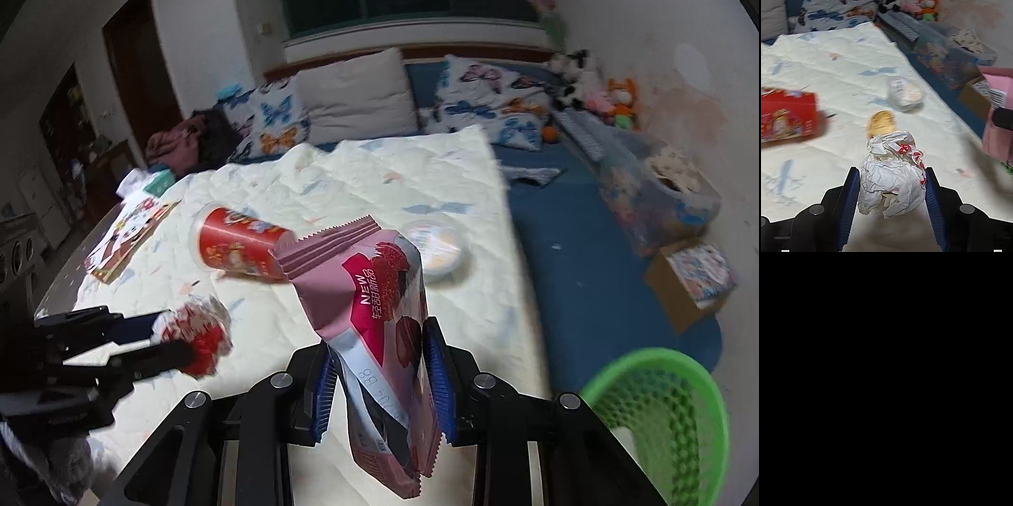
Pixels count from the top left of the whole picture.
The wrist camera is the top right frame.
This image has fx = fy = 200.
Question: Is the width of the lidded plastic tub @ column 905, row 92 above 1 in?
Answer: yes

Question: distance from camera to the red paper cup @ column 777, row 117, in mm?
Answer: approximately 203 mm

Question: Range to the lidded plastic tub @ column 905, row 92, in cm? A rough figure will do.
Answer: approximately 33 cm

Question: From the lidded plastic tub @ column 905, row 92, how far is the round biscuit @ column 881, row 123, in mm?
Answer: approximately 84 mm

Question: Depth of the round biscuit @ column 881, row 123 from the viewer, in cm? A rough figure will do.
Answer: approximately 28 cm

